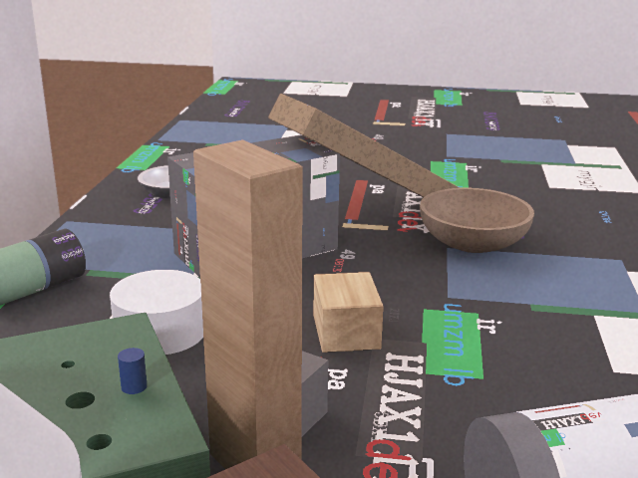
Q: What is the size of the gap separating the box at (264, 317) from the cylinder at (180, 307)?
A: 8.7 cm.
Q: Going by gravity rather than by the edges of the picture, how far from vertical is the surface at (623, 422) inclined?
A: 80°.
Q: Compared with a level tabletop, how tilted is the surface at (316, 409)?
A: 90°.
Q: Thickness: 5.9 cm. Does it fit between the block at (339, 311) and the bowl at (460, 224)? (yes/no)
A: Yes.
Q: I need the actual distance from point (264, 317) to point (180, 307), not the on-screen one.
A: 14.4 cm.
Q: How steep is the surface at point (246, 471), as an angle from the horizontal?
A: 0°.
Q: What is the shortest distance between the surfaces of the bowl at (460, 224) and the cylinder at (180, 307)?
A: 17.4 cm.
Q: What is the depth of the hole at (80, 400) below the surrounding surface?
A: 0.6 cm.
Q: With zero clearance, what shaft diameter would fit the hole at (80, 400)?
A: 1.2 cm.
